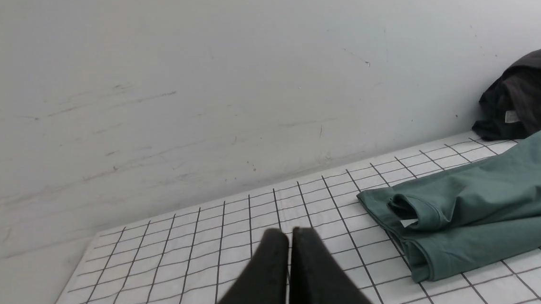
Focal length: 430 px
### what depth is pixel 285,99 at
30.7 in

### Is pixel 280,175 further away from the camera than pixel 236,262?
yes

### How much further from the camera does pixel 66,240 appear to be than pixel 37,13?
5.7 in

### Looking at this photo, what's the depth of pixel 397,89?
31.4 in

### Looking at this photo, what's the depth of pixel 231,134?
31.2 in

### How much distance lies between pixel 280,175 and pixel 397,89, point to point?
10.7 in

